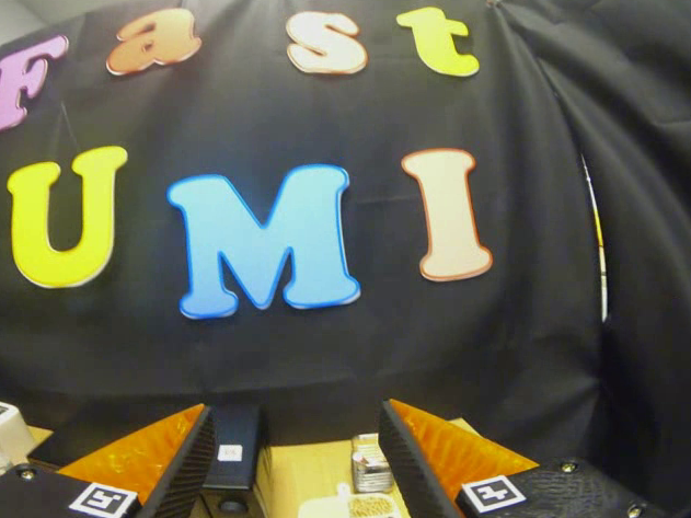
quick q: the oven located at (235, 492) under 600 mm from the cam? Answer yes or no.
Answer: Yes.
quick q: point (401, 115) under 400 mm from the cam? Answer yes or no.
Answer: No.
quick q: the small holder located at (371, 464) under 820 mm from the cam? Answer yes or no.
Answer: Yes.
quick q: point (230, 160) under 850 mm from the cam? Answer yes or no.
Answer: Yes.
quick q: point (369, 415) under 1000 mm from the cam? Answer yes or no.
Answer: Yes.
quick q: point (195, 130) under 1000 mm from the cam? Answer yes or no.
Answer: Yes.
